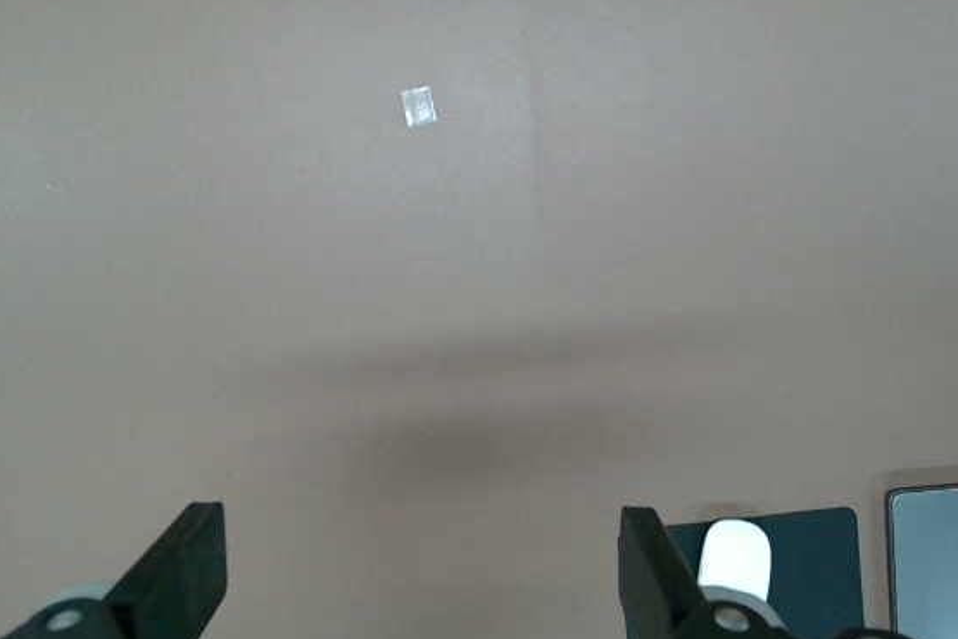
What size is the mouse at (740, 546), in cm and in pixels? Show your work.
True span ≈ 5.8 cm
Edges: (730, 589), (747, 522)
Span in the image = sqrt((747 - 730)^2 + (589 - 522)^2) = 69 px
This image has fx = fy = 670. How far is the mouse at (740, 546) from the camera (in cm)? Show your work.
Distance from the camera = focal length * true span / span in the image = 670 * 5.8 / 69 = 56.3 cm
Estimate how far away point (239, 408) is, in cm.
57.8
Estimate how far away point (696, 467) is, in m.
0.569
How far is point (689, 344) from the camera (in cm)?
56.0
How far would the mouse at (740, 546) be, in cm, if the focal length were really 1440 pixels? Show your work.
Distance from the camera = focal length * true span / span in the image = 1440 * 5.8 / 69 = 121.0 cm
